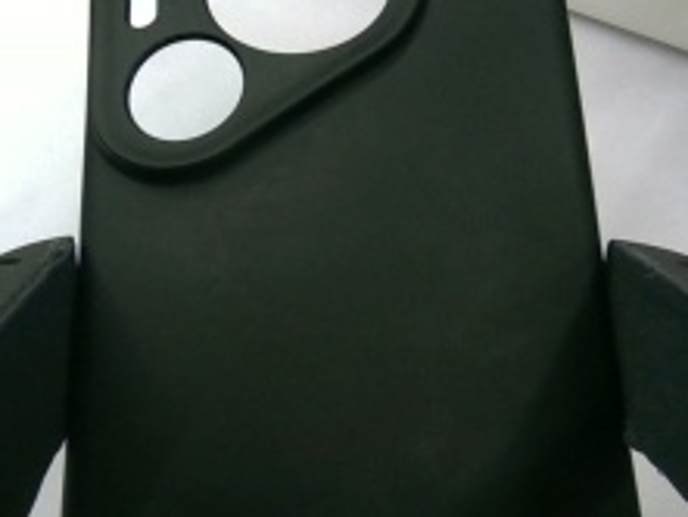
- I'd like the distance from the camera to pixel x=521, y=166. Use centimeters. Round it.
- 9 cm
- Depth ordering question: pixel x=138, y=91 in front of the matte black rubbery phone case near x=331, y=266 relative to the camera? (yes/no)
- No
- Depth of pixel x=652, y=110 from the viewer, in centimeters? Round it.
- 28 cm
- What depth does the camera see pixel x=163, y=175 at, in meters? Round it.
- 0.09 m
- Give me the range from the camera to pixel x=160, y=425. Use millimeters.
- 81 mm
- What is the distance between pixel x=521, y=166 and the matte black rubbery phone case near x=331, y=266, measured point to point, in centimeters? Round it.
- 3 cm
